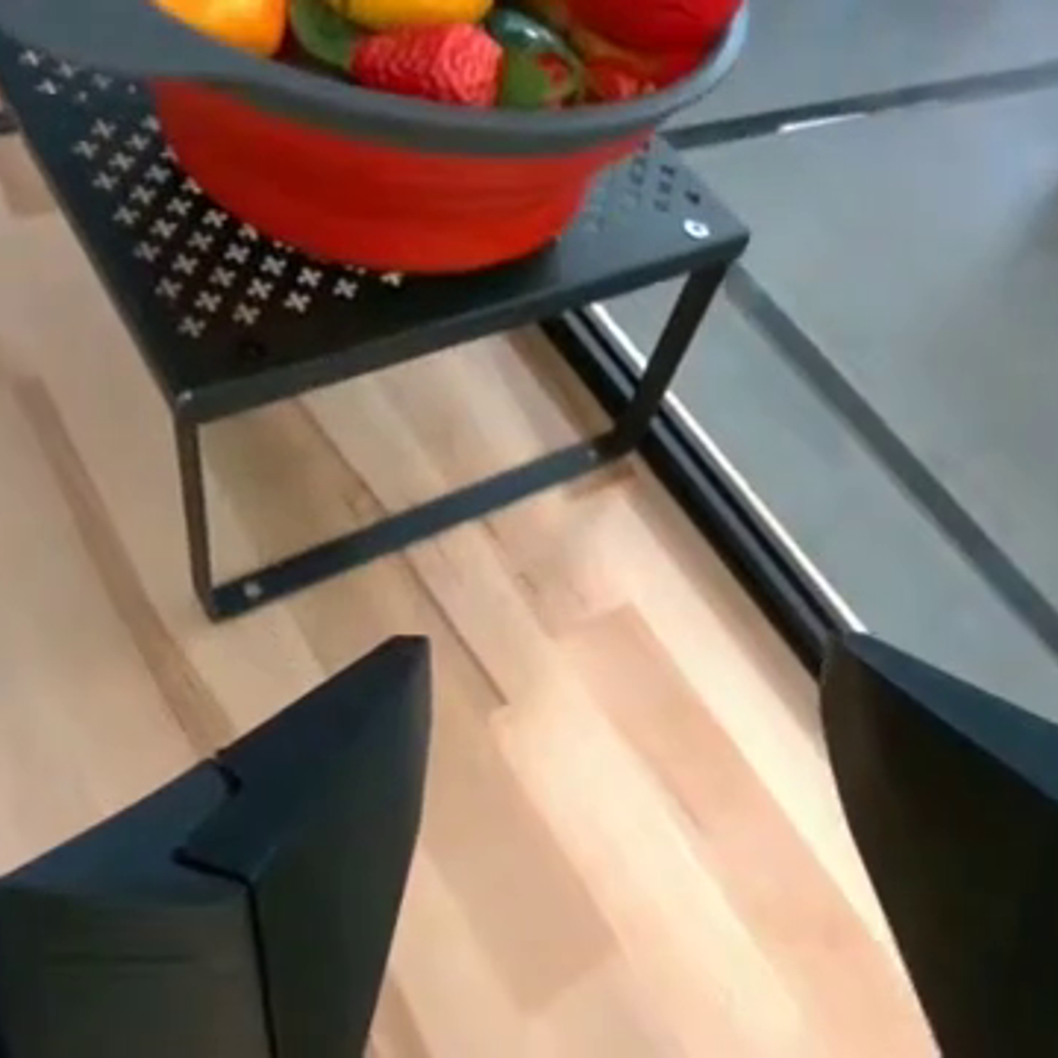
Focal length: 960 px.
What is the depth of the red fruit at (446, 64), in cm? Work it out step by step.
Real size ≈ 3.5 cm
Edge pixels: (351, 64), (498, 64)
Size in pixels = 498 − 351 = 147 px
Depth = focal length × real size / size in pixels = 960 × 3.5 / 147 = 22.9 cm
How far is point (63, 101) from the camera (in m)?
0.303
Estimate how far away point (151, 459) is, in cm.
39.5
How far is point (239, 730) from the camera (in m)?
0.343
